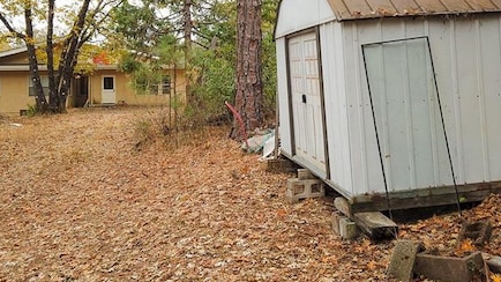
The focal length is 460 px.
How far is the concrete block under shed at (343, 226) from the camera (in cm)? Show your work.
Edges: (331, 220), (359, 234)
True size: about 29.6 cm
Apparent size = sqrt((359 - 331)^2 + (234 - 220)^2) = 31 px
Depth = focal length * true size / apparent size = 460 * 29.6 / 31 = 439.2 cm
